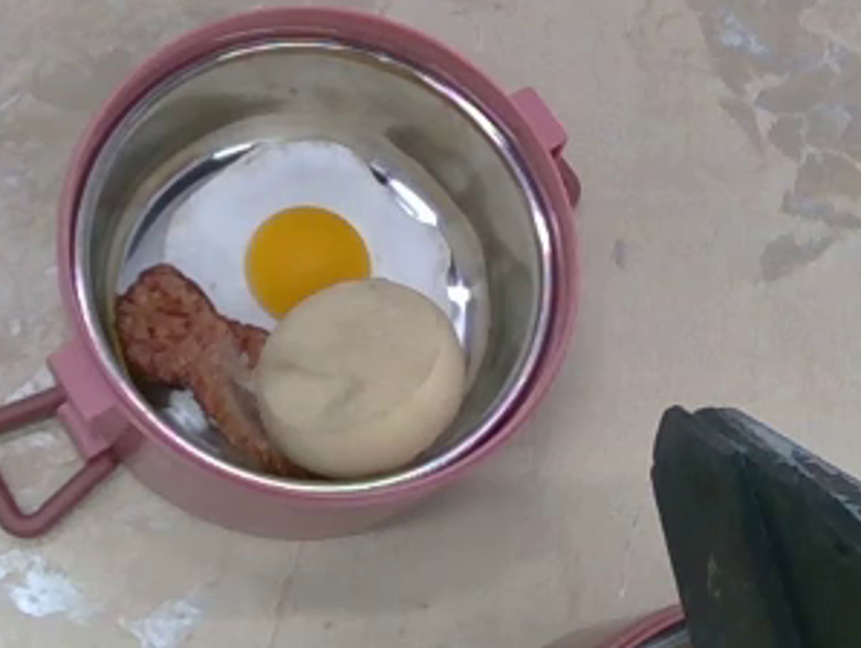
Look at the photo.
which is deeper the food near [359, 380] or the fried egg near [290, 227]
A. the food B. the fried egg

B

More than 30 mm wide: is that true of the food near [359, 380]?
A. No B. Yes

B

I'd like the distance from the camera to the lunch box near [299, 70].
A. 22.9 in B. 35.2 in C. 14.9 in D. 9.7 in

C

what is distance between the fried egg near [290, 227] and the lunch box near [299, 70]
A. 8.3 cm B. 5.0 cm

B

